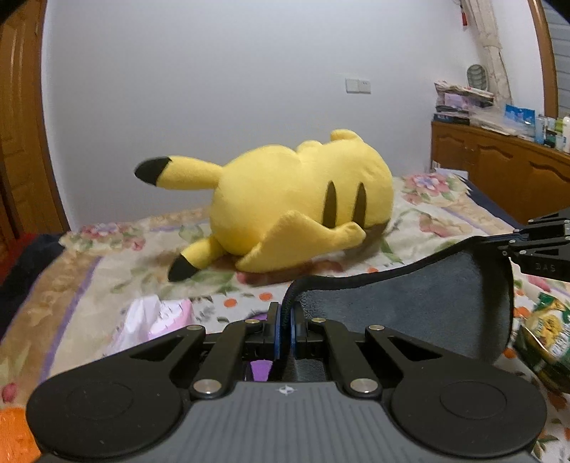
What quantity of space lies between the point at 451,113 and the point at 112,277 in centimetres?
198.1

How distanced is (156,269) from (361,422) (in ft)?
1.92

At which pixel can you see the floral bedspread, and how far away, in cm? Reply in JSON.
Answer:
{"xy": [107, 271], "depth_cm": 51.4}

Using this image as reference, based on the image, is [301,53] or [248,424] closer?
[248,424]

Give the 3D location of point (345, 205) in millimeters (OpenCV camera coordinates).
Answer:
(112, -78, 499)

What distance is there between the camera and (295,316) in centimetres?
12.0

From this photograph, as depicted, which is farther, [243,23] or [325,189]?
[243,23]

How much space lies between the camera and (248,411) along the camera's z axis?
5.1 cm

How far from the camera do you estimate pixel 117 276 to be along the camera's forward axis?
507 millimetres

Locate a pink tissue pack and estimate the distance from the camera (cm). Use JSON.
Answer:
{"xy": [157, 321], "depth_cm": 28.7}

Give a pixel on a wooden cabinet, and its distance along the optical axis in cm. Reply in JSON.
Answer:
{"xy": [499, 171], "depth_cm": 110.2}

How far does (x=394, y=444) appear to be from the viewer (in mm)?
38

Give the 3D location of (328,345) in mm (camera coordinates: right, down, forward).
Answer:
(14, 34, 86)

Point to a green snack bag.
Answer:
(545, 338)

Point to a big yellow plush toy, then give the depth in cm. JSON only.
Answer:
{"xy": [303, 203], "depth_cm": 48.1}

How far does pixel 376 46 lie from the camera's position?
1.28 metres

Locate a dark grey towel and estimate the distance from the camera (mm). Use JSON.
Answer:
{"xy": [428, 303], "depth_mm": 207}

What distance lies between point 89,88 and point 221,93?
852 millimetres

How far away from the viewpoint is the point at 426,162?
5.637ft

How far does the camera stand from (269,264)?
457mm

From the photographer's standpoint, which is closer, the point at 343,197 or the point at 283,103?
the point at 343,197

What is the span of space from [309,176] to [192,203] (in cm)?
120.8

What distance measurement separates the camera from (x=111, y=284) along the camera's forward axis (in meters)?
0.48
